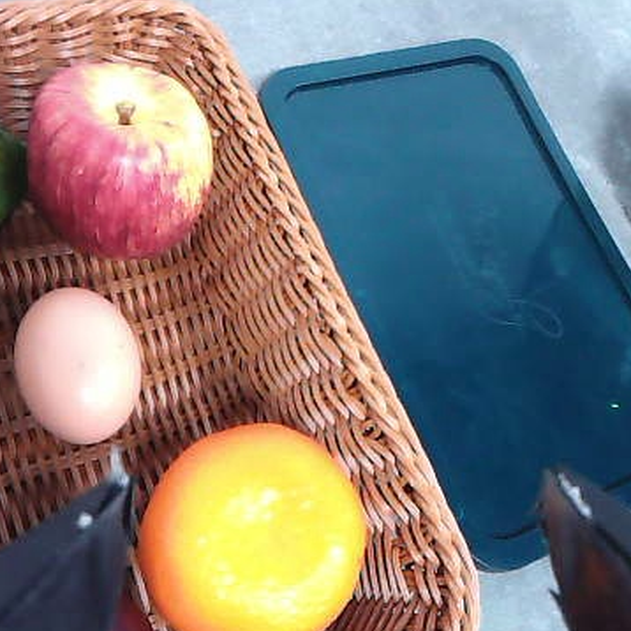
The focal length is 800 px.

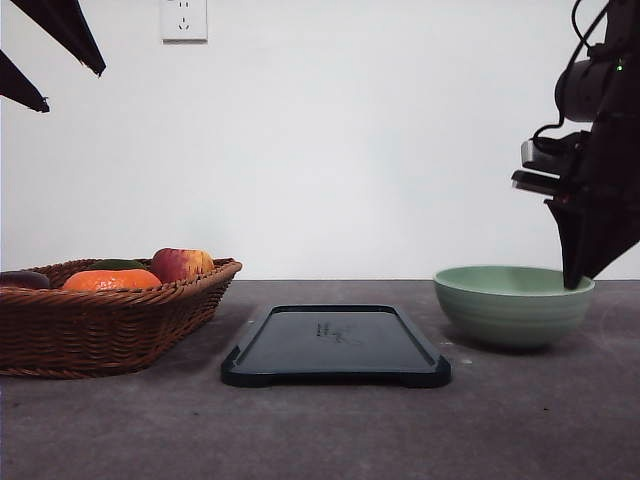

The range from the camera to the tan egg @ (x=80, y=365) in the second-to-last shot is 285 millimeters.
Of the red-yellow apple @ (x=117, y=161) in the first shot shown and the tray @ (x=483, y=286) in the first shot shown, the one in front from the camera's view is the red-yellow apple.
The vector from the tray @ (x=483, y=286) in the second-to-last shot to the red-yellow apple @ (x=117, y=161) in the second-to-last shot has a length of 201 millimeters.
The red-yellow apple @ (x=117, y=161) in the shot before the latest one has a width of 68 millimeters.
